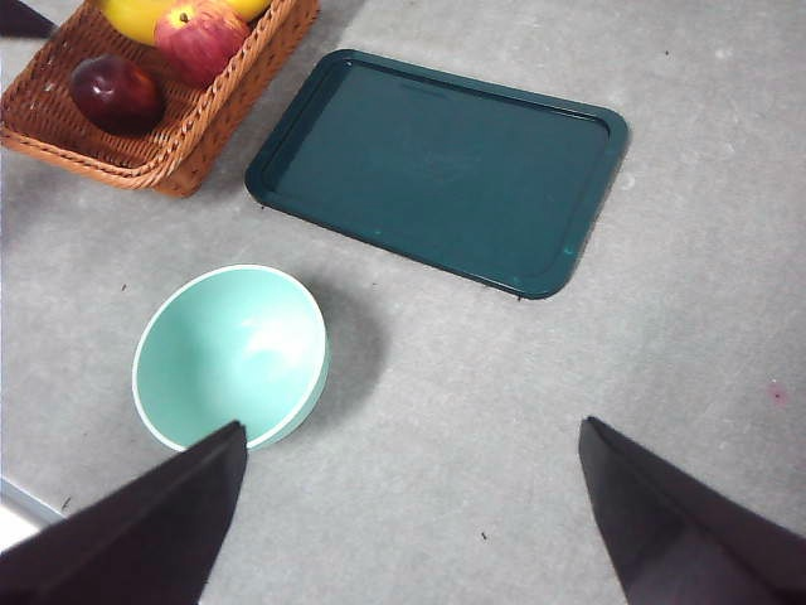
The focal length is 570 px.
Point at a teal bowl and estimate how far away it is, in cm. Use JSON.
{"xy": [233, 354], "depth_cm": 39.9}
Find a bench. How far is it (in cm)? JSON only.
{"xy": [504, 441], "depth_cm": 34.7}
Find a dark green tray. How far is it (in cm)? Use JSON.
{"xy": [441, 165], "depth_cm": 43.6}
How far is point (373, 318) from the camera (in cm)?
39.7
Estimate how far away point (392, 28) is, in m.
0.511
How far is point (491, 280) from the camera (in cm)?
38.5
